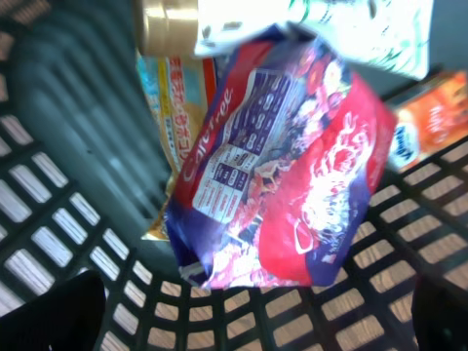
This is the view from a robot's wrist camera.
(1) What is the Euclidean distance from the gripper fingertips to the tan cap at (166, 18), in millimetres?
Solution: ~135 millimetres.
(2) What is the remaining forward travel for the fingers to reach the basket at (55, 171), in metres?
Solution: ~0.127 metres.
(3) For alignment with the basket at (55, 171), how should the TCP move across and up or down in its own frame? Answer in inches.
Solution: 5.4 inches to the left, 0.8 inches down.
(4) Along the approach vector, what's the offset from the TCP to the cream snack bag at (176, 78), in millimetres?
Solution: ~124 millimetres.
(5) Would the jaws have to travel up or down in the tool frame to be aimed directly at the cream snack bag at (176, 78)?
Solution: Up.
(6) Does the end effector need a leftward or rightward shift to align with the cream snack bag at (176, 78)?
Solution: Left.
